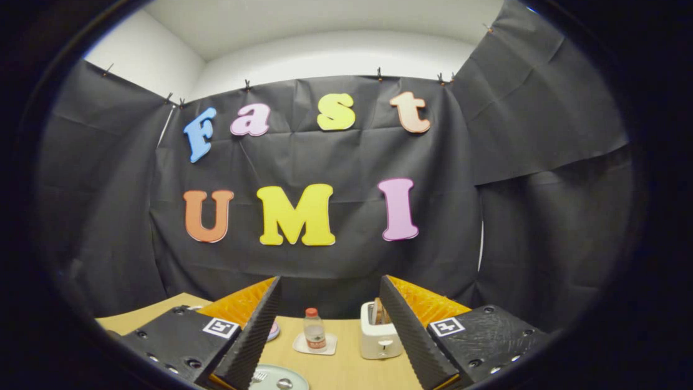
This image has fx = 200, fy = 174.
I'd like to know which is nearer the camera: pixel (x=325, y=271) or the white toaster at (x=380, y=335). white toaster at (x=380, y=335)
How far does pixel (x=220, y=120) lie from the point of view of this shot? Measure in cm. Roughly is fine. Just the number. 94
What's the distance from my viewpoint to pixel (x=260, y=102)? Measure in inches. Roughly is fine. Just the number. 38
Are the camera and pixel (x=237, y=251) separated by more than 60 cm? Yes
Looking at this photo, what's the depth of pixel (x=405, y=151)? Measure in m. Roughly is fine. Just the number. 0.90
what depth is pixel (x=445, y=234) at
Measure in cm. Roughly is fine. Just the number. 81
